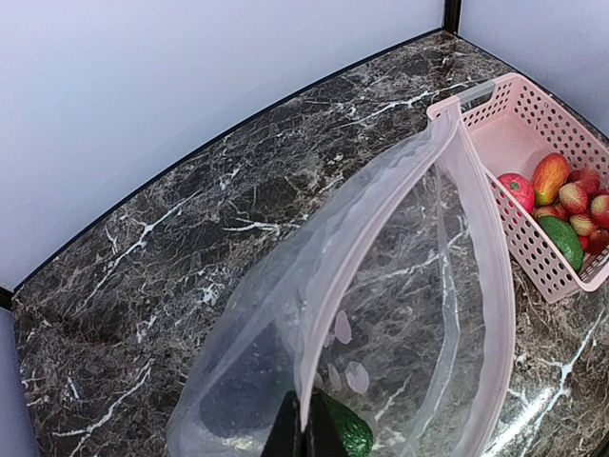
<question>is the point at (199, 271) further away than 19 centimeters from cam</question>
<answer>Yes.</answer>
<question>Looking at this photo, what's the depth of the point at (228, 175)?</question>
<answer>49.1 centimeters.</answer>
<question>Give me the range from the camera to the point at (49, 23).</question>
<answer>27.6 centimeters.</answer>
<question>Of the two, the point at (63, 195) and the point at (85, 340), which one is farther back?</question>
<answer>The point at (63, 195).</answer>
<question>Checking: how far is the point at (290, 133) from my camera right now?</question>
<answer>51.2 centimeters.</answer>
